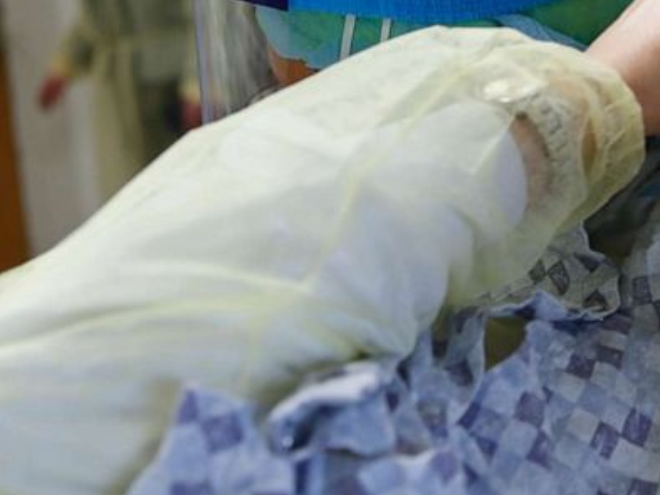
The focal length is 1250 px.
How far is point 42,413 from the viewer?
504 millimetres

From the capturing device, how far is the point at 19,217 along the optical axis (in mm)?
3224

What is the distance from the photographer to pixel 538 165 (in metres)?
0.56

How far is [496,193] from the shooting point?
0.55m

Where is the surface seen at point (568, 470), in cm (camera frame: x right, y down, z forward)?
(11, 11, 60)

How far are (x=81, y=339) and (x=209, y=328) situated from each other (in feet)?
0.16

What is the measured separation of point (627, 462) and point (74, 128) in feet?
8.75

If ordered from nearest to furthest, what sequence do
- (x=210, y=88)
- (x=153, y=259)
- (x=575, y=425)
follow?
(x=153, y=259) → (x=575, y=425) → (x=210, y=88)

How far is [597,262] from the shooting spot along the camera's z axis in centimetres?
69

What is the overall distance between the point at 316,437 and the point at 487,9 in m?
0.27

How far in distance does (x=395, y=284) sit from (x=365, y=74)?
0.10 metres

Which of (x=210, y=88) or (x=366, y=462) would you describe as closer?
(x=366, y=462)

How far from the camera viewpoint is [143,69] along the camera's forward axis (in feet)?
8.94

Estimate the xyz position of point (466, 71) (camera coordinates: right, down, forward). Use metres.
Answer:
(0.06, -0.08, 0.56)

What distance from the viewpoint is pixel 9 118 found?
314 centimetres

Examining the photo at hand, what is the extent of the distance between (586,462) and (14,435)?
0.27 metres

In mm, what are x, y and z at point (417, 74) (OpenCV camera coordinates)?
(40, -78, 561)

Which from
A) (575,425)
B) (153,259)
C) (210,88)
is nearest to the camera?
(153,259)

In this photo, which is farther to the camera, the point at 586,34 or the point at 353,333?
the point at 586,34

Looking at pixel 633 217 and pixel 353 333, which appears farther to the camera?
pixel 633 217

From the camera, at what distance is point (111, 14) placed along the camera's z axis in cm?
271

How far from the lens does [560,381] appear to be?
61 centimetres

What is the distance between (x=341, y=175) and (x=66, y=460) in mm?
158
